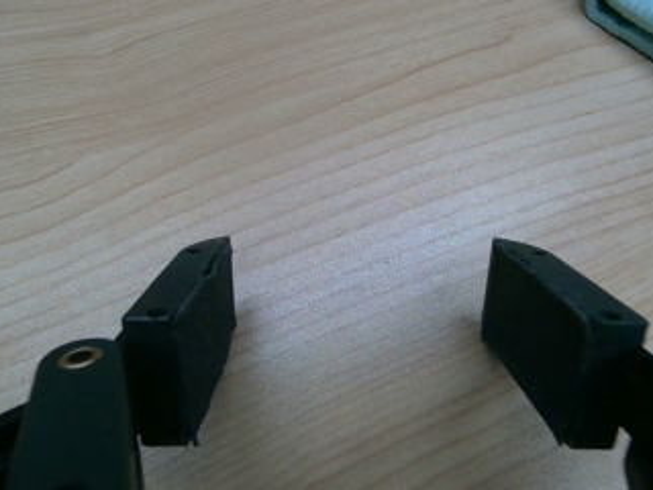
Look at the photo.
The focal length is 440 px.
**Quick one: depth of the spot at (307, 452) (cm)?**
9.3 centimeters

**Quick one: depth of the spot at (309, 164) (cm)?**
13.3 centimeters

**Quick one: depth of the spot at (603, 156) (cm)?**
13.6 centimeters

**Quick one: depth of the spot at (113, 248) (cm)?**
11.7 centimeters

